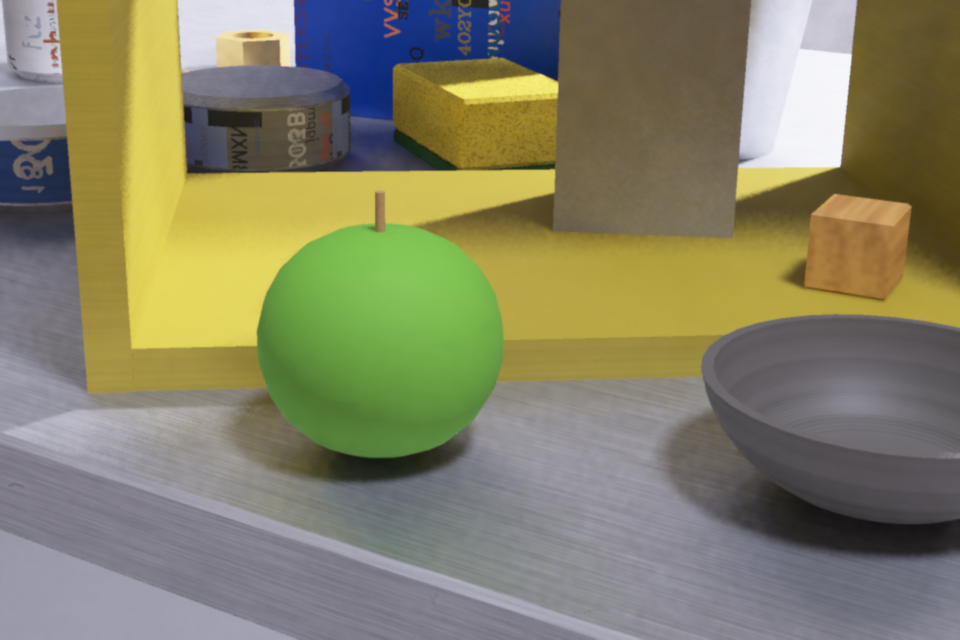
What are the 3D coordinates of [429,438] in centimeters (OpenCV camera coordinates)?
(-1.2, 2.9, 36.3)

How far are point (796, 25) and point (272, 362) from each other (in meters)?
0.392

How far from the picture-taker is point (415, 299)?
0.351m

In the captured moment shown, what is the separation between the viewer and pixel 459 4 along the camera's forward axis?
2.364 feet

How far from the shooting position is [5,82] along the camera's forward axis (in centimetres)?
83.3

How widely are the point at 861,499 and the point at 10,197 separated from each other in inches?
14.82

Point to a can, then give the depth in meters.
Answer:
[265,119], 0.631 meters

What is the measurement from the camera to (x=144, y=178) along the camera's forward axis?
45.2cm

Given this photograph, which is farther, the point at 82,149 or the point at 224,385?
the point at 224,385

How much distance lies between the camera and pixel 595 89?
1.673ft

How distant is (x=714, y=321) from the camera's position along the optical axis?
1.451 feet

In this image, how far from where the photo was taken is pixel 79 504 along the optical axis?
37.9cm

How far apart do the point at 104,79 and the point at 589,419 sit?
0.157 m

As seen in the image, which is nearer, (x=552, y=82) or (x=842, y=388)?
(x=842, y=388)

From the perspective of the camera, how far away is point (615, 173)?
20.45 inches

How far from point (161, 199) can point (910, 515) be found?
276 millimetres

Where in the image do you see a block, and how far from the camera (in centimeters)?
(857, 246), 46.0 centimeters

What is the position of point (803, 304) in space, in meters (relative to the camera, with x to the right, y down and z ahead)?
(0.100, -0.005, 0.458)

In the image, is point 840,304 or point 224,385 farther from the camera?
point 840,304
